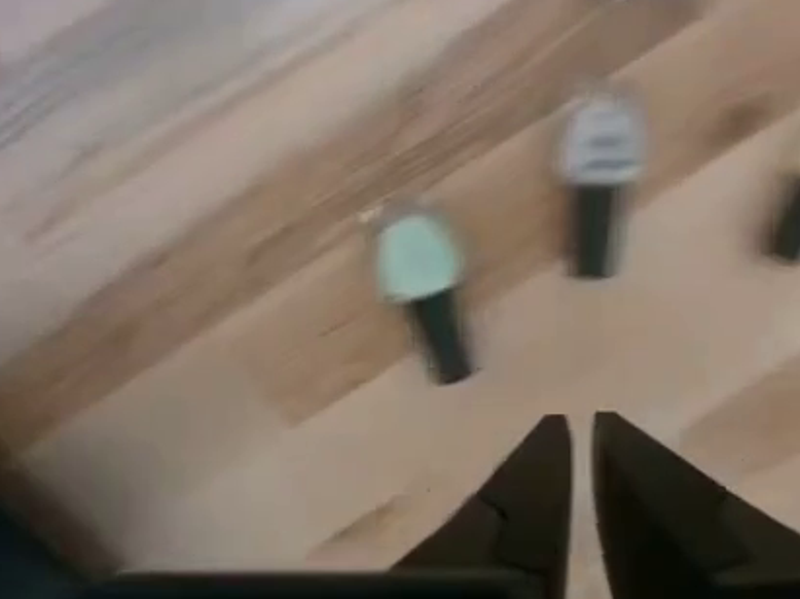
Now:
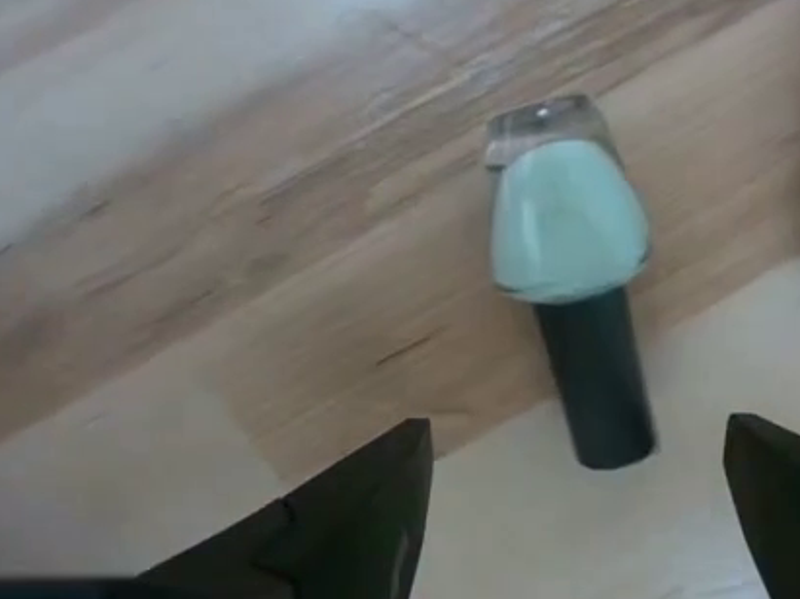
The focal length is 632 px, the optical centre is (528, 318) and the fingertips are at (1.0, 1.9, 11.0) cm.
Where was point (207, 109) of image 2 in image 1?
[215, 205]
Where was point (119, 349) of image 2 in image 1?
[174, 337]
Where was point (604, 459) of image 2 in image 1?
[449, 378]
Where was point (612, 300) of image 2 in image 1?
[442, 297]
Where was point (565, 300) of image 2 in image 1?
[416, 300]
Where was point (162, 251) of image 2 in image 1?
[196, 282]
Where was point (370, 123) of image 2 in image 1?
[307, 206]
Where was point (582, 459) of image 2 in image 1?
[438, 379]
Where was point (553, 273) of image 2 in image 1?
[409, 286]
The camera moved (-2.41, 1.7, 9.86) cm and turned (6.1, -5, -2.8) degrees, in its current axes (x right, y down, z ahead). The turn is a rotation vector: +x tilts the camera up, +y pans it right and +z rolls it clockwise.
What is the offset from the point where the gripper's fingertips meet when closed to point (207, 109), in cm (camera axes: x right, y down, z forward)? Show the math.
Match in image 1: (215, 205)
Lens distortion: small
With the camera's turn undone = (215, 205) rotated by (-6.1, 5, 2.8) degrees = (289, 263)
Disparity in y = 263 − 109 = 154 px
Pixels from centre = 263 − 318 = -55 px
Depth = (focal length × move down − pixels from centre × move ahead) ÷ disparity = (632 × 1.7 − (-55) × 9.86) ÷ 154 = (1074.4 − (-542.3)) ÷ 154 = 1616.7 ÷ 154 = 10.5 cm
Right of the camera = (x − centre x) × depth ÷ focal length = (207 − 528) × 10.5 ÷ 632 = -5.3 cm
Down from the camera = (y − centre y) × depth ÷ focal length = (109 − 318) × 10.5 ÷ 632 = -3.5 cm
Offset = (right, down, depth) − fingertips = (-5.3, -3.5, 10.5) − (1.0, 1.9, 11.0) = (-6.3, -5.4, -0.5) cm
Would the fingertips close on that exact spot? no
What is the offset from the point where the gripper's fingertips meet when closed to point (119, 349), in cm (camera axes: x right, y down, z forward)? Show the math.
Match in image 1: (174, 337)
Lens distortion: small
With the camera's turn undone = (174, 337) rotated by (-6.1, 5, 2.8) degrees = (239, 387)
Disparity in x = 239 − 119 = 120 px
Pixels from centre = 239 − 528 = -289 px
Depth = (focal length × move right − pixels from centre × move ahead) ÷ disparity = (632 × (-2.41) − (-289) × 9.86) ÷ 120 = (-1523.12 − (-2849.54)) ÷ 120 = 1326.42 ÷ 120 = 11.1 cm
Right of the camera = (x − centre x) × depth ÷ focal length = (119 − 528) × 11.1 ÷ 632 = -7.2 cm
Down from the camera = (y − centre y) × depth ÷ focal length = (349 − 318) × 11.1 ÷ 632 = 0.5 cm
Offset = (right, down, depth) − fingertips = (-7.2, 0.5, 11.1) − (1.0, 1.9, 11.0) = (-8.2, -1.4, 0.1) cm
Would the fingertips close on that exact spot? no
